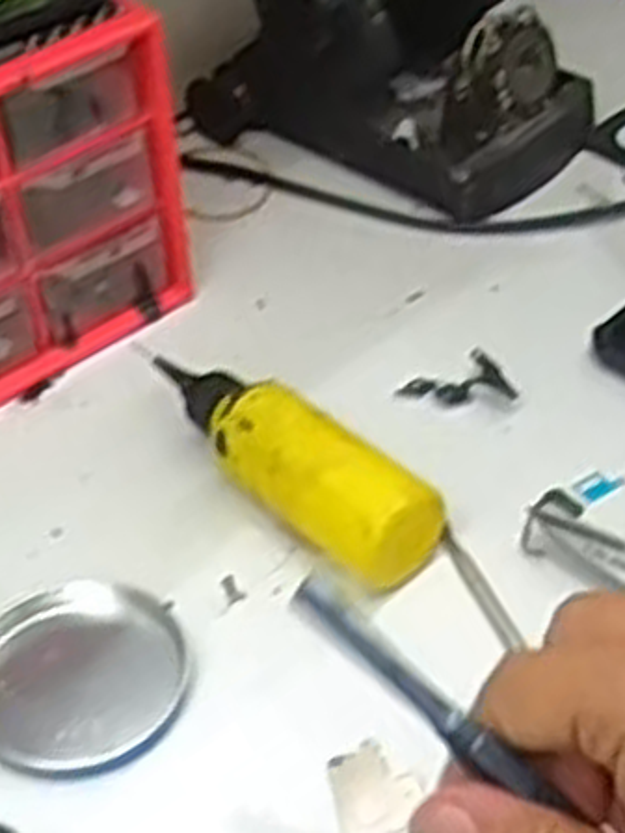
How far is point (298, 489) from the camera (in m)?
0.449
